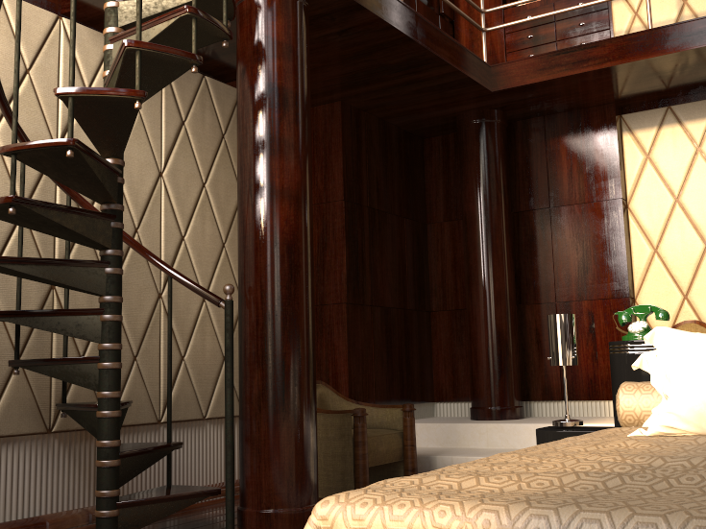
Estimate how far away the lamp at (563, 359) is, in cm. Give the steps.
Opposite edges: (561, 313), (568, 427)
Actual span ≈ 40.0 cm
Span in pixels = sqrt((568 - 561)^2 + (427 - 313)^2) = 114 px
Focal length ≈ 850 px
Distance from the camera = focal length * actual span / span in pixels = 850 * 40.0 / 114 = 298.2 cm
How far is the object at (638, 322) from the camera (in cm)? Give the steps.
Opposite edges: (617, 329), (667, 311)
Actual span ≈ 19.4 cm
Span in pixels = sqrt((667 - 617)^2 + (329 - 311)^2) = 53 px
Distance from the camera = focal length * actual span / span in pixels = 850 * 19.4 / 53 = 311.1 cm
